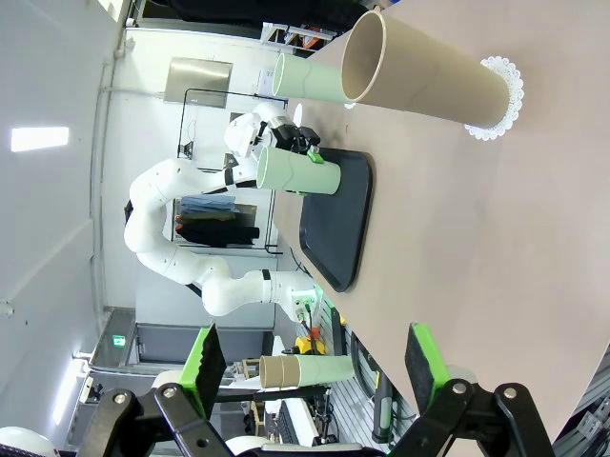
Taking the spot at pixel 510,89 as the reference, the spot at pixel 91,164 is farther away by 3.33 m.
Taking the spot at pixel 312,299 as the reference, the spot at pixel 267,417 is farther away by 0.37 m.
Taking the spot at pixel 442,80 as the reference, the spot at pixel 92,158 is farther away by 3.40 m.
